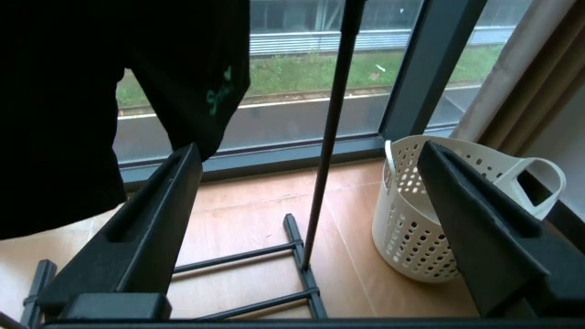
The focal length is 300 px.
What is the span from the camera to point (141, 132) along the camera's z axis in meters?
1.076

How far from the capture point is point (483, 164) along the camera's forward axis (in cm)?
94.2

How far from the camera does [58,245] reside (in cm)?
95.2

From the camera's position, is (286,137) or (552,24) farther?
(286,137)

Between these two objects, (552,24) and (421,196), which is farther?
(421,196)

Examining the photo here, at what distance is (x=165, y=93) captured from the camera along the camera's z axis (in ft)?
1.189

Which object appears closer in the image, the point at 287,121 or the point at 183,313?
the point at 183,313

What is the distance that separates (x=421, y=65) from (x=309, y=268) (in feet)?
2.637

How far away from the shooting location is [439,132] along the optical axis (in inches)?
55.52

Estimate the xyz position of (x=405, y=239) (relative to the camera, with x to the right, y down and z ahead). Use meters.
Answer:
(0.325, 0.205, 0.824)

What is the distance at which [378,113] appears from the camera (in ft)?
4.261

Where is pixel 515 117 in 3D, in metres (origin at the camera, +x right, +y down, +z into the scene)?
(0.770, -0.165, 0.998)

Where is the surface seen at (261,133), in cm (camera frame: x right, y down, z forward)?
(-10.8, -13.1, 121.2)

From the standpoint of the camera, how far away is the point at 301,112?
3.874 feet

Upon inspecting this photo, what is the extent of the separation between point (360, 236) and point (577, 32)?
0.845m

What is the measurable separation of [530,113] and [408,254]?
0.656 metres

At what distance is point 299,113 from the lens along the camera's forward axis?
3.883 feet

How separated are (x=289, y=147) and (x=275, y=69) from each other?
364mm

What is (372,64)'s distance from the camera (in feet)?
3.614

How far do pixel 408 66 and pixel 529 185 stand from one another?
0.712 m

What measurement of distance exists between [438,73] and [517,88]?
0.821 feet
